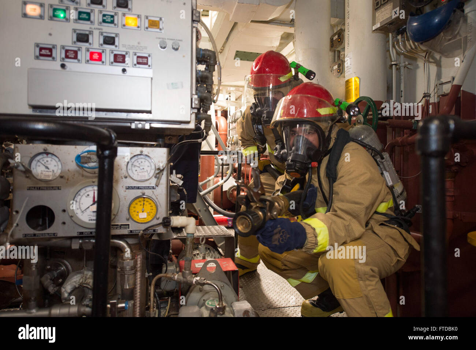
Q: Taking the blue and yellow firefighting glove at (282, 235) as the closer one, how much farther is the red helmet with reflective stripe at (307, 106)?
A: 0.4 meters.
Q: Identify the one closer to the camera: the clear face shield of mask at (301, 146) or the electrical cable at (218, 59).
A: The electrical cable.
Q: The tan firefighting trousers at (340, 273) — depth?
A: 1.6 meters.
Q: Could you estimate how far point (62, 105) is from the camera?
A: 1.3 meters.
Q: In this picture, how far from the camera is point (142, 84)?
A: 1.3 meters.
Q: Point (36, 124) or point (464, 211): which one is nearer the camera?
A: Point (36, 124).
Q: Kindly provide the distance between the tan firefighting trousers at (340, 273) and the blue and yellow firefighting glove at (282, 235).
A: 0.4 meters.
